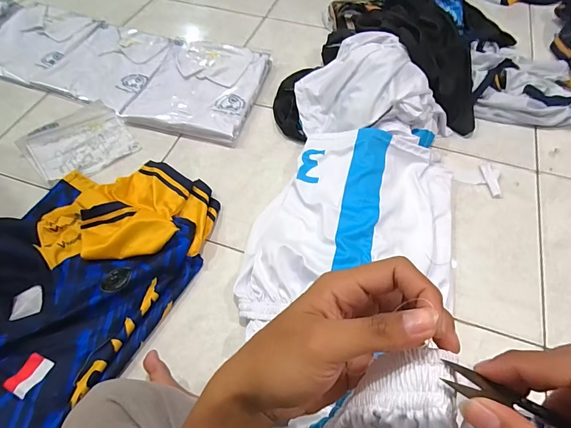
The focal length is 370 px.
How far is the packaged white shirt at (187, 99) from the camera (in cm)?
93.9
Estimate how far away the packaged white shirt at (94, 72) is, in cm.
98.4
